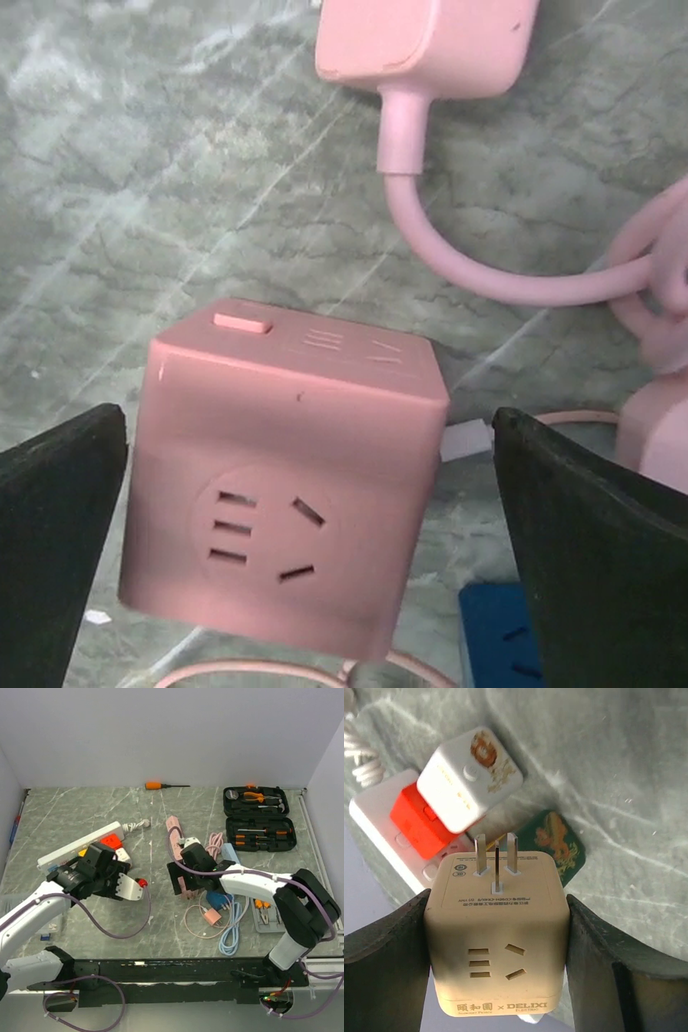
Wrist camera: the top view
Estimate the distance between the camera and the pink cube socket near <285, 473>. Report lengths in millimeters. 119
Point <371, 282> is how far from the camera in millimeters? 170
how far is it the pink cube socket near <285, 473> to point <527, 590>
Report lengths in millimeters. 53
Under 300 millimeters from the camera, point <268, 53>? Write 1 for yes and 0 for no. 1
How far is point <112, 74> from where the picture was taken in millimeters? 162
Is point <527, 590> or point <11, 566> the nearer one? point <11, 566>
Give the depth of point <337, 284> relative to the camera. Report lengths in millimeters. 170
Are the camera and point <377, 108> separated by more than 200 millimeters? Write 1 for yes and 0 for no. 0
